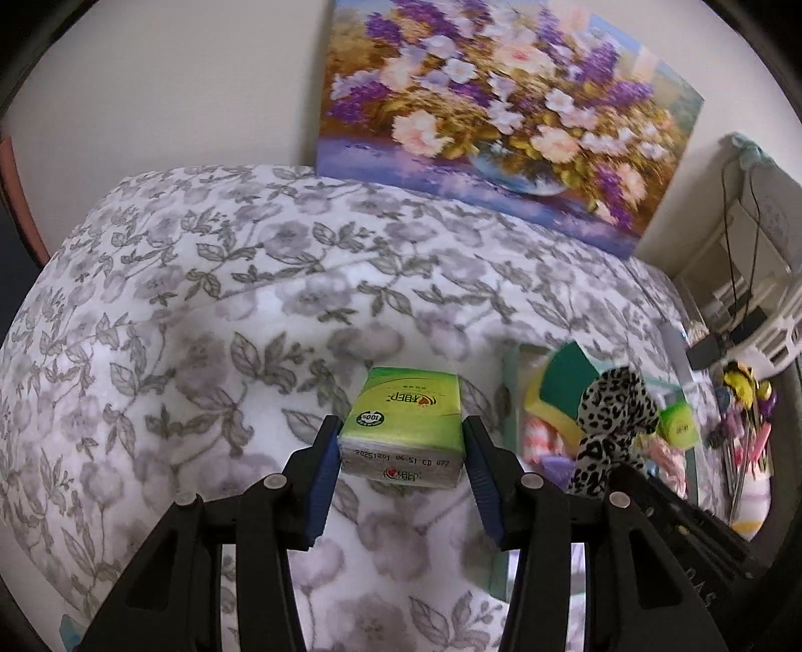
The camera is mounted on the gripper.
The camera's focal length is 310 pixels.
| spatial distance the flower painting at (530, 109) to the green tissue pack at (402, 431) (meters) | 0.454 |
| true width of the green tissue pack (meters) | 0.043 |
